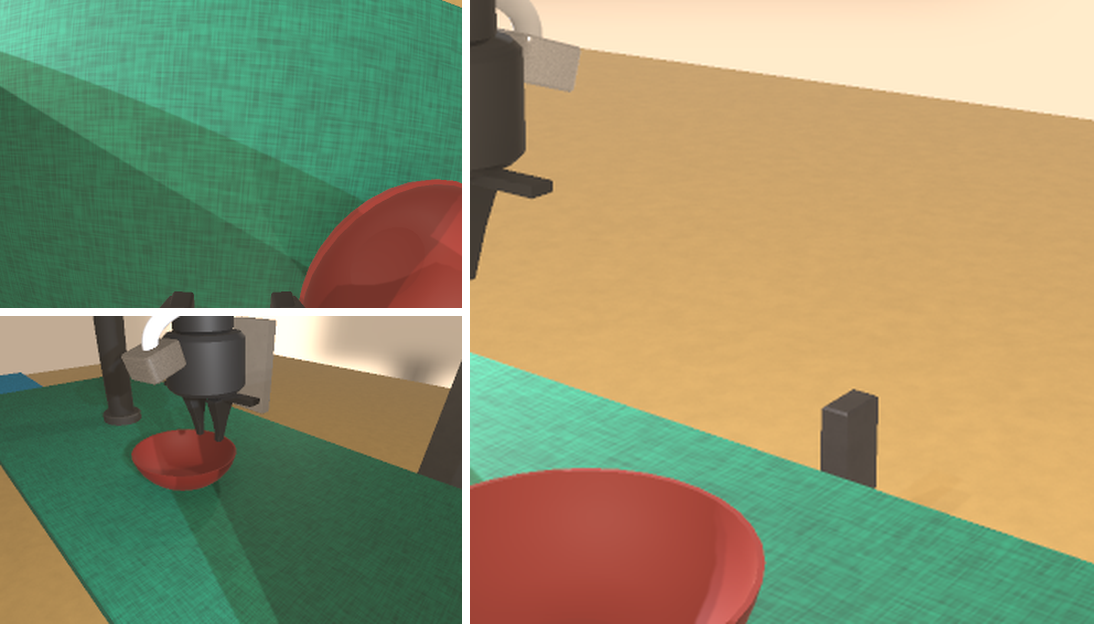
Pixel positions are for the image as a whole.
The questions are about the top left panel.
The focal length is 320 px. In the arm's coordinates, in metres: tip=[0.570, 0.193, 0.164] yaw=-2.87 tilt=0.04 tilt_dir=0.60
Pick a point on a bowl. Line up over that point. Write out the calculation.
Bowl: pixel (410, 265)
Spot straight below the gripper: (240, 184)
Error right in the picture ~ 0.148 m
Error up in the picture ~ -0.068 m
Picture right, in the arm's axes = (cos(yaw), sin(yaw)) = (cos(-2.87), sin(-2.87)) = (-0.963, -0.268)
Picture up, in the arm's axes = (-sin(yaw), cos(yaw)) = (0.268, -0.963)
Move = error right * picture right + error up * picture up = 0.148 * (-0.963, -0.268) + (-0.068) * (0.268, -0.963) = (-0.161, 0.026) m
Goal = tip + move = (0.570, 0.193) + (-0.161, 0.026) = (0.409, 0.219) m
Length of the move = sqrt((-0.161)**2 + 0.026**2) = 0.163 m
Lined up before moving (within 0.02 m)? 0.163 >= 0.02, so no
